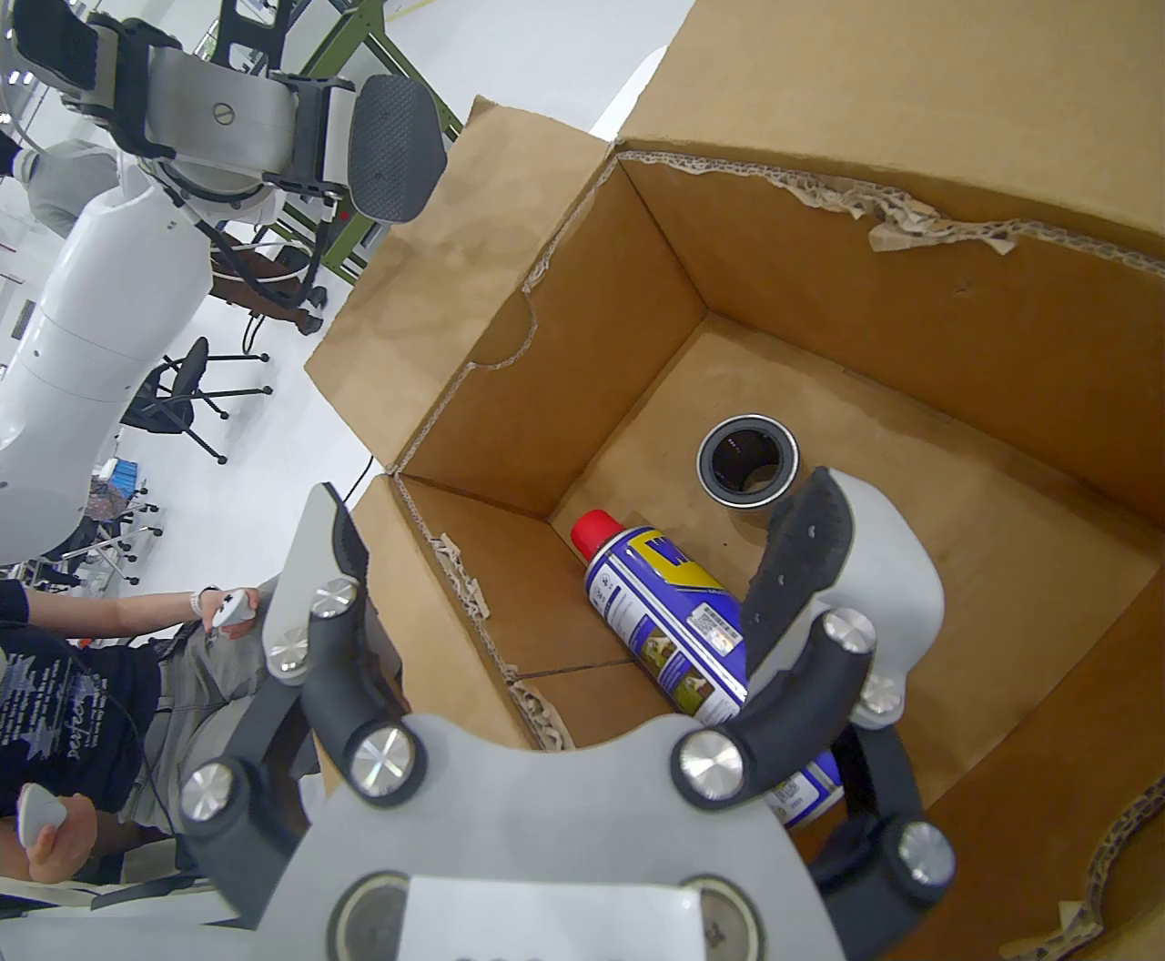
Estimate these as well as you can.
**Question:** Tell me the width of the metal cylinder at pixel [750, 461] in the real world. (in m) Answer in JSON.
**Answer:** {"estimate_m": 0.052}

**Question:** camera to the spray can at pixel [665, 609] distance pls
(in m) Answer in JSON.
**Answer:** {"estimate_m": 0.231}

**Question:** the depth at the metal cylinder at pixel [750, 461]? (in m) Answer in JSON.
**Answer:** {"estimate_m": 0.257}

